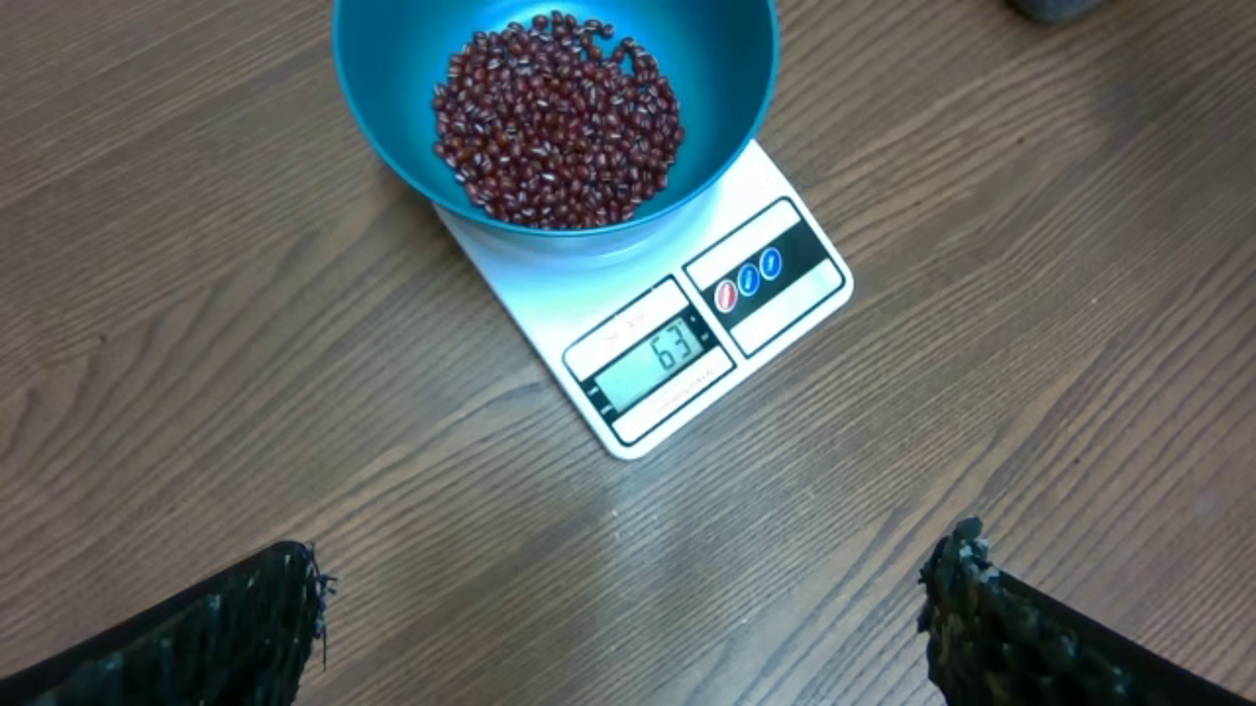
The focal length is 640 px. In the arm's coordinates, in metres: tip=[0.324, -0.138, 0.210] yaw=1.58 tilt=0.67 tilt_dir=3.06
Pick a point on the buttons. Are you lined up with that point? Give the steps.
Buttons: at (748, 281)
Going straight down, the gripper lands at: (594, 516)
Error right in the image ~ 0.072 m
Error up in the image ~ 0.114 m
Image right, in the arm's axes = (cos(yaw), sin(yaw)) = (cos(1.58), sin(1.58)) = (-0.009, 1.000)
Image up, in the arm's axes = (-sin(yaw), cos(yaw)) = (-1.000, -0.009)
Move = error right * image right + error up * image up = 0.072 * (-0.009, 1.000) + 0.114 * (-1.000, -0.009) = (-0.115, 0.071) m
Target = tip + move = (0.324, -0.138) + (-0.115, 0.071) = (0.209, -0.067) m
Distance to move = sqrt((-0.115)**2 + 0.071**2) = 0.135 m
Lined up (within 0.02 m)? 0.135 >= 0.02, so no
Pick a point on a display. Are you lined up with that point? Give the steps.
Display: at (654, 353)
Going straight down, the gripper lands at: (594, 516)
Error right in the image ~ 0.026 m
Error up in the image ~ 0.077 m
Image right, in the arm's axes = (cos(yaw), sin(yaw)) = (cos(1.58), sin(1.58)) = (-0.009, 1.000)
Image up, in the arm's axes = (-sin(yaw), cos(yaw)) = (-1.000, -0.009)
Move = error right * image right + error up * image up = 0.026 * (-0.009, 1.000) + 0.077 * (-1.000, -0.009) = (-0.077, 0.025) m
Target = tip + move = (0.324, -0.138) + (-0.077, 0.025) = (0.247, -0.113) m
Distance to move = sqrt((-0.077)**2 + 0.025**2) = 0.081 m
Lined up (within 0.02 m)? 0.081 >= 0.02, so no
